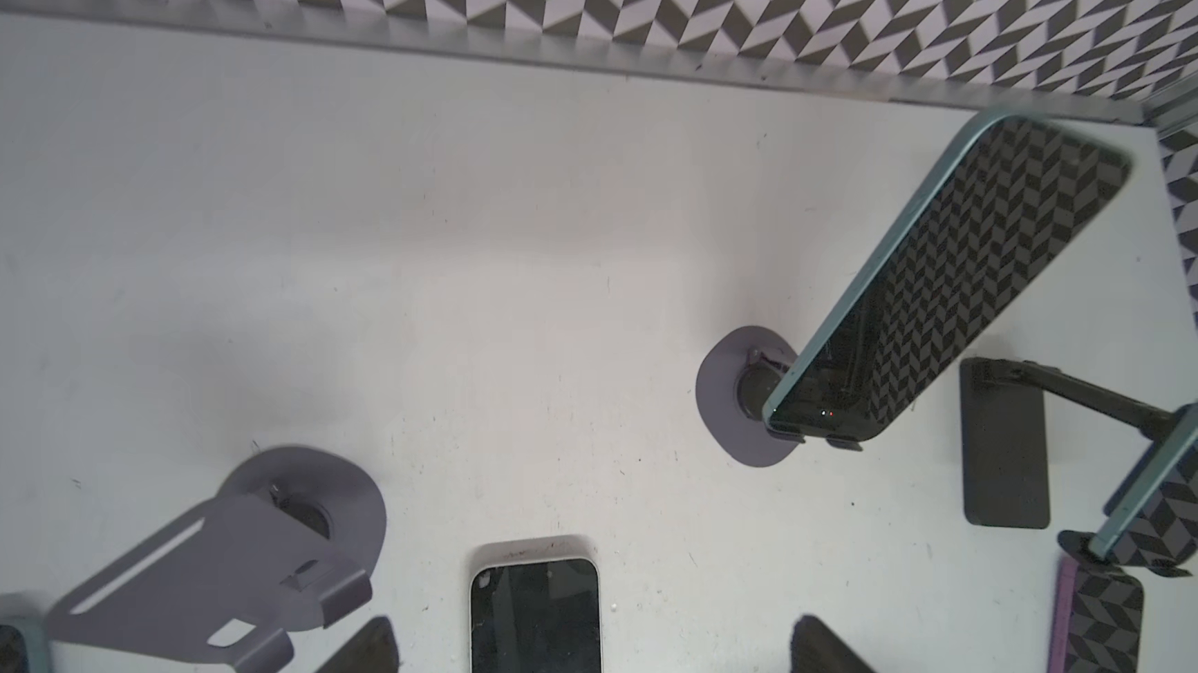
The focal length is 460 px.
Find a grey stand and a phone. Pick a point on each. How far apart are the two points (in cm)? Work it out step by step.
Grey stand: pixel (274, 566), depth ≈ 16.4 cm
Phone: pixel (536, 663), depth ≈ 25.3 cm
Offset across the image ≈ 11.7 cm
Depth offset = 25.3 - 16.4 = 8.9 cm
Total distance = sqrt(offset across the image^2 + depth offset^2) = sqrt(11.7^2 + 8.9^2) = 14.7 cm
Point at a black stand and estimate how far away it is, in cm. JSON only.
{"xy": [1006, 488], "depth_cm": 33.9}
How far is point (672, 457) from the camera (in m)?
0.291
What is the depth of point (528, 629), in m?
0.253
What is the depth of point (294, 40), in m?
0.281
